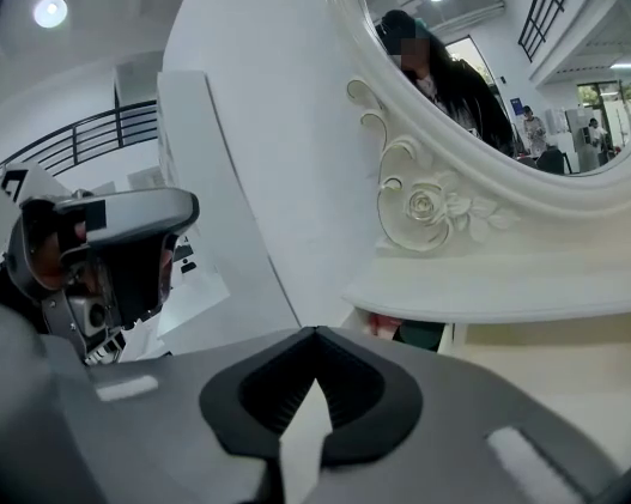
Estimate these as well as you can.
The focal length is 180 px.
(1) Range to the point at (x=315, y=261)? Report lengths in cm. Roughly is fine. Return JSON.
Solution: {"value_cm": 63}
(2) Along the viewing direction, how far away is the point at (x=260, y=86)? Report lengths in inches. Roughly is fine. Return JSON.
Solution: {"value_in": 17}
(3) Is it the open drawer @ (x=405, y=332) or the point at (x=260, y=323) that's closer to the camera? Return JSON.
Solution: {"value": "open drawer @ (x=405, y=332)"}
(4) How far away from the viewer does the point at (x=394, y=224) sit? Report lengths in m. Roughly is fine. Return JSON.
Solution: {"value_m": 0.30}
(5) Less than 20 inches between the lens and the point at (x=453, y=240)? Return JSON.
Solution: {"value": true}
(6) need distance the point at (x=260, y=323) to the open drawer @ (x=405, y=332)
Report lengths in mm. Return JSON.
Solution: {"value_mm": 805}
